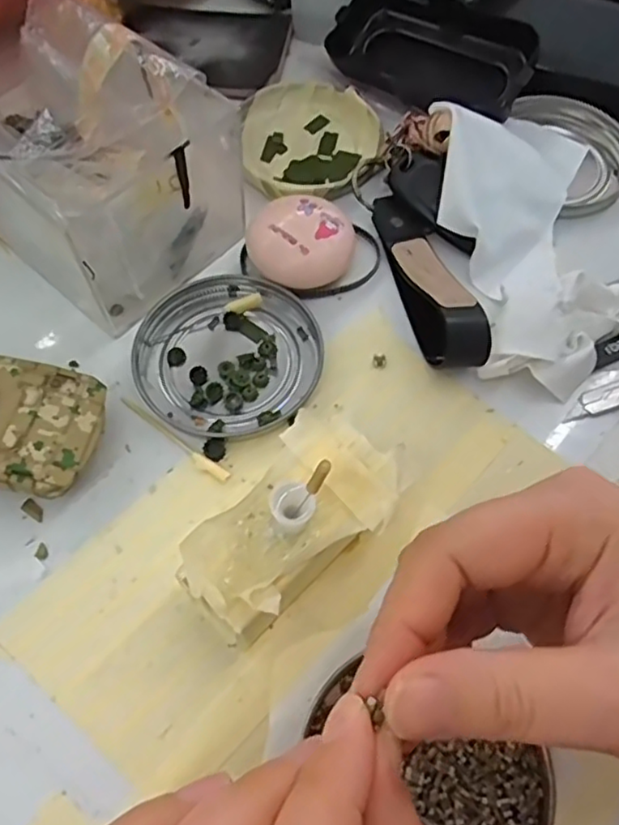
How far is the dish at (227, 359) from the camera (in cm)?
28.2
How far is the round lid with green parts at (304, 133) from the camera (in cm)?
34.1
